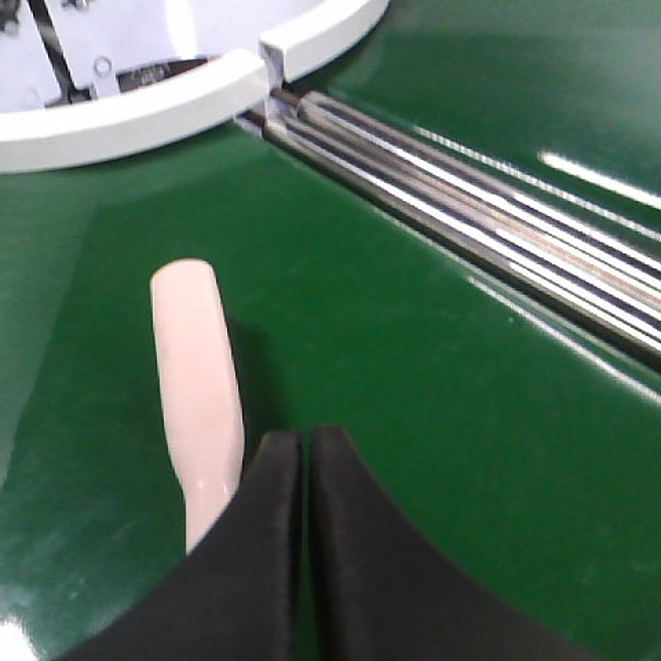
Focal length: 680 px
I want to know the distance between the gripper fingertips and the broom at pixel (197,371). Roughly is fine.
224 mm.

